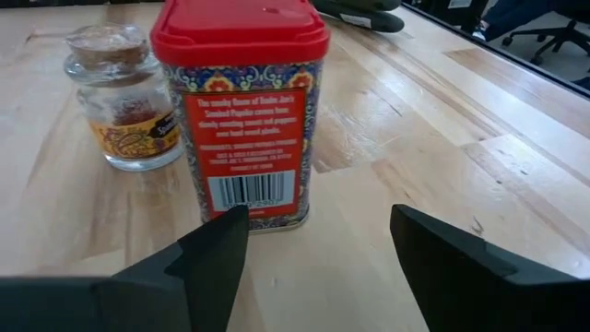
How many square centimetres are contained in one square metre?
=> One square metre contains 10,000 square centimetres.
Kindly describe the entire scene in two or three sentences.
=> A decorated tin with a red lid stands upright on a light wooden surface, its back label and barcode facing the camera, with a small glass jar beside it on the left. Two dark gripper fingers extend into view from the bottom of the image. In the background, a dark green object rests on the surface, and the base of an office chair is visible at the upper right.
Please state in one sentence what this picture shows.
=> The picture shows a tin of smoked paprika with a red lid and a small glass jar standing on a light wooden surface, with the dark fingers of a gripper in the foreground.
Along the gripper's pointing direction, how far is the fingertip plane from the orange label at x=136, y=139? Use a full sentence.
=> The approach-axis offset between the TCP and the orange label at x=136, y=139 is 1.5 inches.
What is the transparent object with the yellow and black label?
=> A small glass jar
